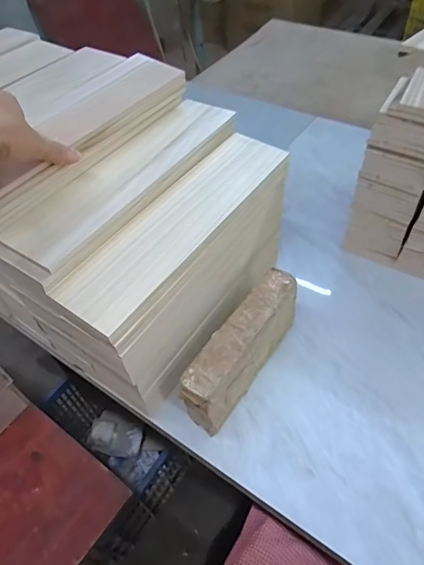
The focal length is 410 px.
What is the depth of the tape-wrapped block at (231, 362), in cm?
53.1
